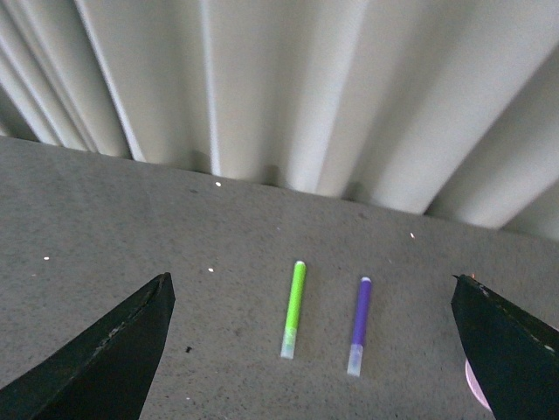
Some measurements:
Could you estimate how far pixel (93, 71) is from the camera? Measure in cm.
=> Approx. 46 cm
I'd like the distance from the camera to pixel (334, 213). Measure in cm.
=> Approx. 60 cm
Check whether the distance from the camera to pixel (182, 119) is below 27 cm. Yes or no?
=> No
